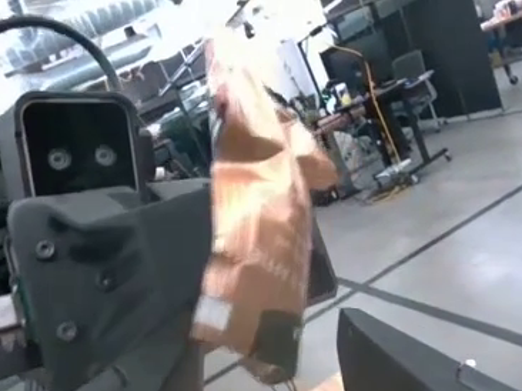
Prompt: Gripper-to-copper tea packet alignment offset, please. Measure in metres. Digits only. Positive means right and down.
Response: -0.002, -0.039

